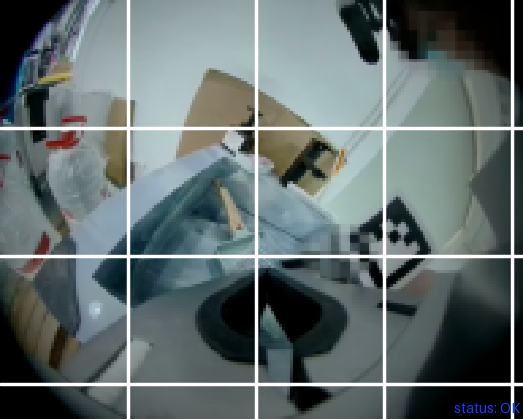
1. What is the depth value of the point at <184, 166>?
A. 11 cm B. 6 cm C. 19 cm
C. 19 cm
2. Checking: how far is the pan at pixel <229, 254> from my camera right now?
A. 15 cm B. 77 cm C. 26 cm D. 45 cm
C. 26 cm
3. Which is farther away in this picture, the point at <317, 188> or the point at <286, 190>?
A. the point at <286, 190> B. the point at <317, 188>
B. the point at <317, 188>
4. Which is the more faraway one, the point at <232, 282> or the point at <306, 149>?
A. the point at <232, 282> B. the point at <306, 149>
B. the point at <306, 149>
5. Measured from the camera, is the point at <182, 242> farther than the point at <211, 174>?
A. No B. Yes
A. No
